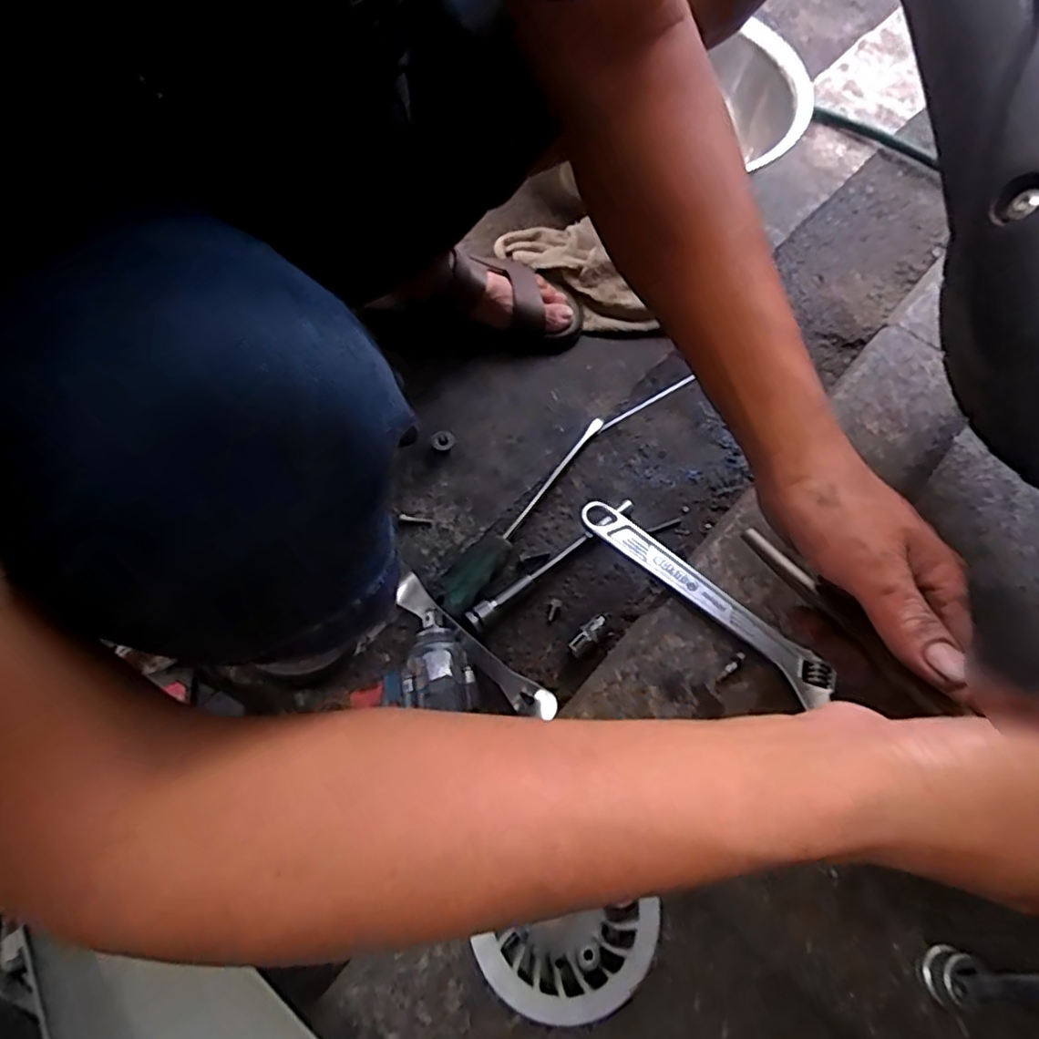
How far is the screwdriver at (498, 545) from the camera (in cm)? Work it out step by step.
Opposite edges: (598, 418), (449, 615)
Real size across the view ≈ 24.4 cm
Apparent size = sqrt((598 - 449)^2 + (615 - 418)^2) = 247 px
Focal length ≈ 620 px
Depth = focal length * real size / apparent size = 620 * 24.4 / 247 = 61.2 cm
